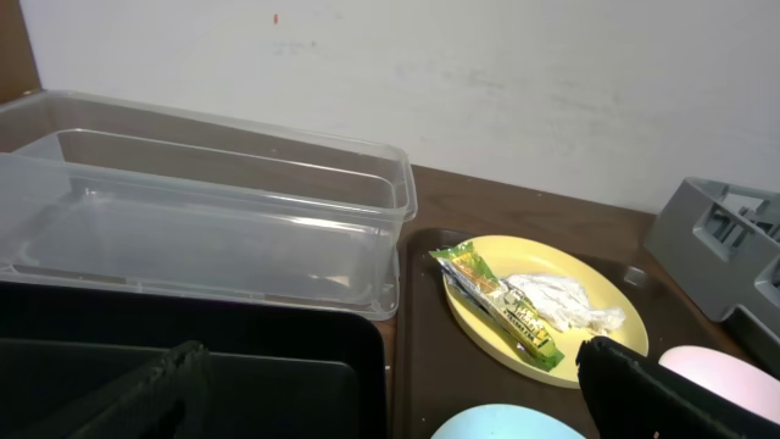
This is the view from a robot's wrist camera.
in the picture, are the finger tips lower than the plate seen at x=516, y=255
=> Yes
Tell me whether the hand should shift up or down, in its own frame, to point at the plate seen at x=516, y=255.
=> Down
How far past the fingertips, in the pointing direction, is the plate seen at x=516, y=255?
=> 0.294 m
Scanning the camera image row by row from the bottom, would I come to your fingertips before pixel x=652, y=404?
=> No
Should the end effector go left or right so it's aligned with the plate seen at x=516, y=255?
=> Right
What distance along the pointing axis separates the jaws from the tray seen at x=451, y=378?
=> 0.139 m
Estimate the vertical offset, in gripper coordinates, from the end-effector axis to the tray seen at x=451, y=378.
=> Down 0.160 m
